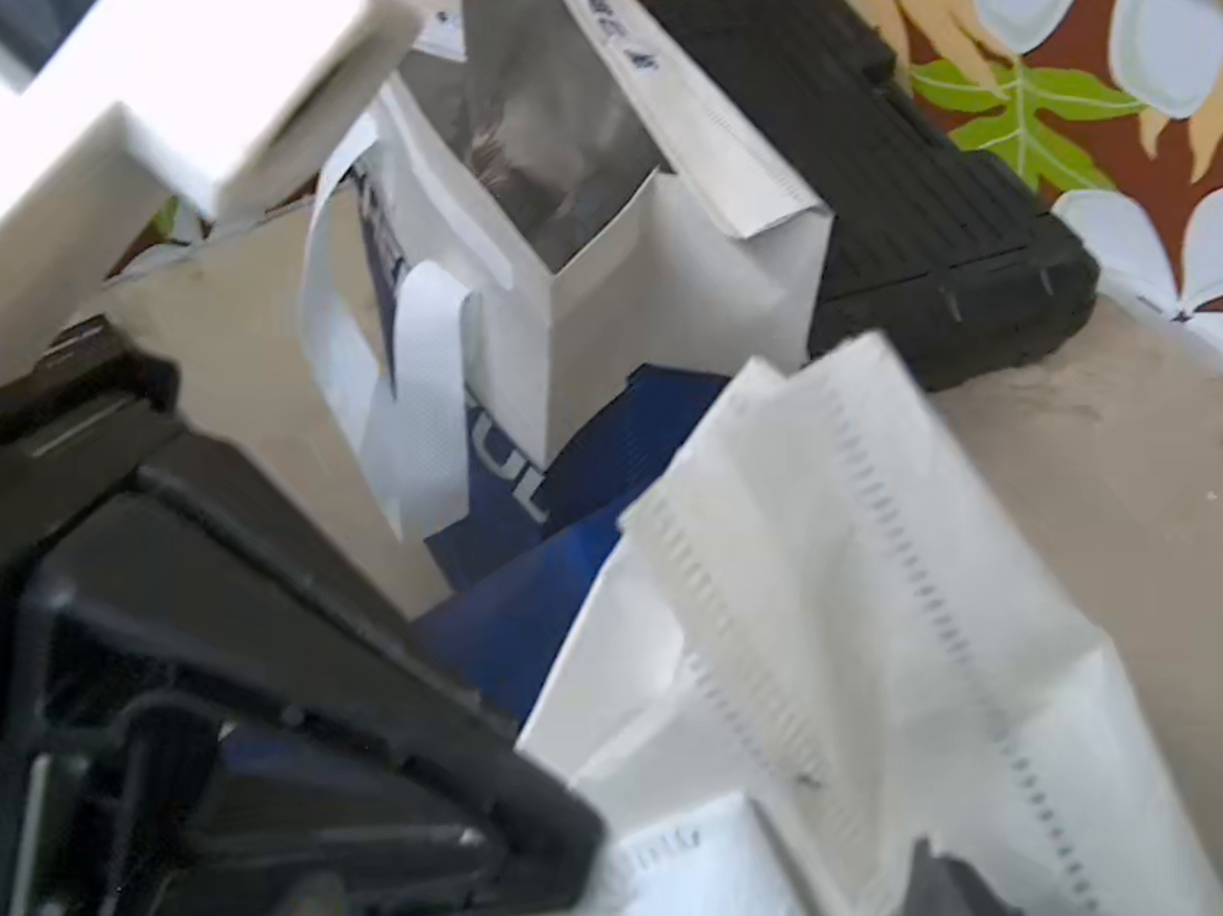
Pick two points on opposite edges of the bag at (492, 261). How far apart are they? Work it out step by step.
Real size ≈ 18.5 cm
Endpoints: (331, 410), (700, 71)
Apparent size = √((700 − 331)² + (410 − 71)²) = 501 px
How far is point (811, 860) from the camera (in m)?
0.133
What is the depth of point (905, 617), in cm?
13.4
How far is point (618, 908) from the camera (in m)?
0.137
